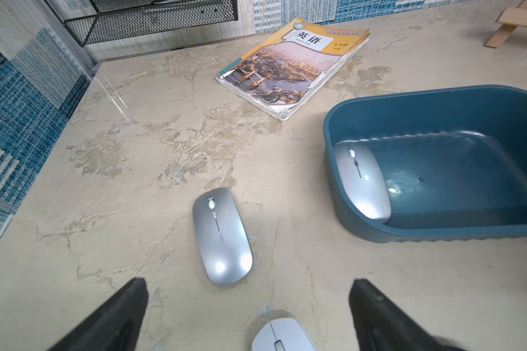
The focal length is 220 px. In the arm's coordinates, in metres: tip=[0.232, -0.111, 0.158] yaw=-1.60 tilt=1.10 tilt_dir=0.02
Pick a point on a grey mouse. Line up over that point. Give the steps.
Grey mouse: at (223, 243)
Spot straight below the gripper: (266, 314)
Offset right in the picture ≈ -0.043 m
Offset up in the picture ≈ 0.060 m
Picture right, in the arm's axes = (cos(yaw), sin(yaw)) = (cos(-1.60), sin(-1.60)) = (-0.029, -1.000)
Picture up, in the arm's axes = (-sin(yaw), cos(yaw)) = (1.000, -0.029)
Move = offset right × picture right + offset up × picture up = -0.043 × (-0.029, -1.000) + 0.060 × (1.000, -0.029) = (0.061, 0.041) m
Goal = tip + move = (0.232, -0.111) + (0.061, 0.041) = (0.293, -0.070) m
Length of the move = √(0.061² + 0.041²) = 0.073 m
Lined up before the move (within 0.02 m)? 0.073 ≥ 0.02, so no
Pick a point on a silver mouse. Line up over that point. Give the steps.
Silver mouse: at (362, 177)
Spot straight below the gripper: (266, 314)
Offset right in the picture ≈ 0.116 m
Offset up in the picture ≈ 0.122 m
Picture right, in the arm's axes = (cos(yaw), sin(yaw)) = (cos(-1.60), sin(-1.60)) = (-0.029, -1.000)
Picture up, in the arm's axes = (-sin(yaw), cos(yaw)) = (1.000, -0.029)
Move = offset right × picture right + offset up × picture up = 0.116 × (-0.029, -1.000) + 0.122 × (1.000, -0.029) = (0.119, -0.120) m
Goal = tip + move = (0.232, -0.111) + (0.119, -0.120) = (0.351, -0.231) m
Length of the move = √(0.119² + (-0.120)²) = 0.169 m
Lined up before the move (within 0.02 m)? 0.169 ≥ 0.02, so no
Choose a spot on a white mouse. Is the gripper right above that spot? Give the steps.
White mouse: at (283, 345)
Spot straight below the gripper: (266, 314)
Offset right in the picture ≈ 0.015 m
Offset up in the picture ≈ -0.022 m
Picture right, in the arm's axes = (cos(yaw), sin(yaw)) = (cos(-1.60), sin(-1.60)) = (-0.029, -1.000)
Picture up, in the arm's axes = (-sin(yaw), cos(yaw)) = (1.000, -0.029)
Move = offset right × picture right + offset up × picture up = 0.015 × (-0.029, -1.000) + (-0.022) × (1.000, -0.029) = (-0.022, -0.014) m
Goal = tip + move = (0.232, -0.111) + (-0.022, -0.014) = (0.210, -0.125) m
Length of the move = √((-0.022)² + (-0.014)²) = 0.026 m
Lined up (within 0.02 m)? 0.026 ≥ 0.02, so no
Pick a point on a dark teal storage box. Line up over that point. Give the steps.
Dark teal storage box: at (468, 149)
Spot straight below the gripper: (266, 314)
Offset right in the picture ≈ 0.267 m
Offset up in the picture ≈ 0.164 m
Picture right, in the arm's axes = (cos(yaw), sin(yaw)) = (cos(-1.60), sin(-1.60)) = (-0.029, -1.000)
Picture up, in the arm's axes = (-sin(yaw), cos(yaw)) = (1.000, -0.029)
Move = offset right × picture right + offset up × picture up = 0.267 × (-0.029, -1.000) + 0.164 × (1.000, -0.029) = (0.156, -0.272) m
Goal = tip + move = (0.232, -0.111) + (0.156, -0.272) = (0.388, -0.383) m
Length of the move = √(0.156² + (-0.272)²) = 0.314 m
Lined up before the move (within 0.02 m)? 0.314 ≥ 0.02, so no
